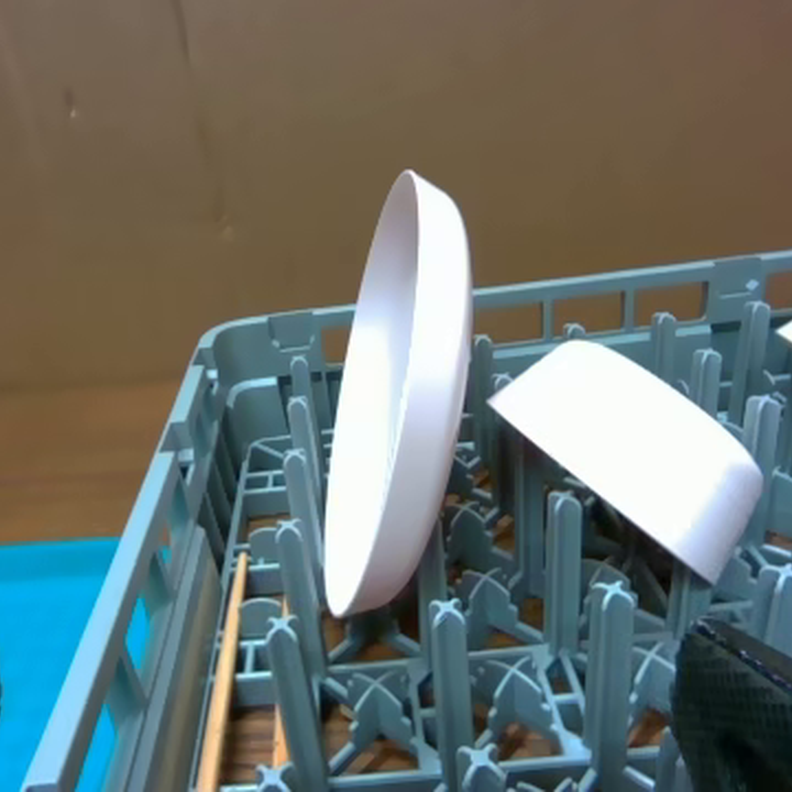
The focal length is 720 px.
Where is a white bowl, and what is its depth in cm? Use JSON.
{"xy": [419, 320], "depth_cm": 22.0}
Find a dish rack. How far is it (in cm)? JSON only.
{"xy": [526, 652], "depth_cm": 30.3}
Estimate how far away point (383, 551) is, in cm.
23.7
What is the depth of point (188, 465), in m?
0.349
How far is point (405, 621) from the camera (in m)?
0.336
